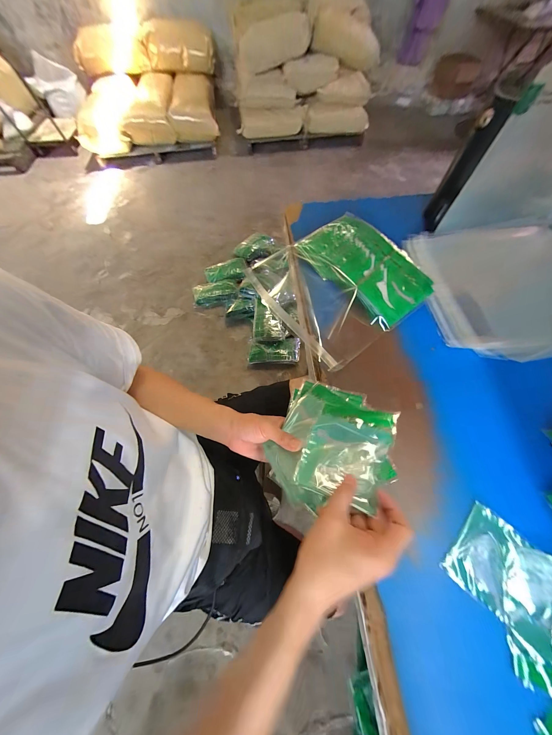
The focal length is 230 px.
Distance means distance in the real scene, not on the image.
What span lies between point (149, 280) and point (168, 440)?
1573 millimetres

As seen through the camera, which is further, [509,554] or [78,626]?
[509,554]

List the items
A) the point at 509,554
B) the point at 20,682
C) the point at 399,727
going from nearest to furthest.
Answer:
1. the point at 20,682
2. the point at 399,727
3. the point at 509,554

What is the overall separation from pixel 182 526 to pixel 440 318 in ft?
1.903

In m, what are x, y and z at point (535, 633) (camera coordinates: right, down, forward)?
(0.312, 0.321, 0.280)

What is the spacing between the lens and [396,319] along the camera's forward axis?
46.1 cm

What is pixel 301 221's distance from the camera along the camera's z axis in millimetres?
702

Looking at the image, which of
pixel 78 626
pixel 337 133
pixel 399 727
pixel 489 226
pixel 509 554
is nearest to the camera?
pixel 78 626

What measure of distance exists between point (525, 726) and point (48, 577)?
1.656 feet

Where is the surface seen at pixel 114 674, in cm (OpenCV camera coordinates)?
(-15.0, 28.5, 21.6)

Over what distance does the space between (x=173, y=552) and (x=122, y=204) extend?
9.255 feet

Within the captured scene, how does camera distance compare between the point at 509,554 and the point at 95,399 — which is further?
the point at 509,554

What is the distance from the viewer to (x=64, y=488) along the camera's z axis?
19.5 cm

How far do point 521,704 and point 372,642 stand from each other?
0.161m

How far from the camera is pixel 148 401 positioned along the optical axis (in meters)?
0.401

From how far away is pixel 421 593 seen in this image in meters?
0.302

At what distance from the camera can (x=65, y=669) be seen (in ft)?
0.578

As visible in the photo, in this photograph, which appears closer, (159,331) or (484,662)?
(484,662)

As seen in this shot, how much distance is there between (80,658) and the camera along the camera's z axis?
0.188 m

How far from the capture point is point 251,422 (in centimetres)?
36.6

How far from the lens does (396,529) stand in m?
0.244

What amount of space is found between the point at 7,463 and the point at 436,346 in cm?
57.7

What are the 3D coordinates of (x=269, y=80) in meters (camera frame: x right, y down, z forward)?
(-0.047, -1.948, 1.576)
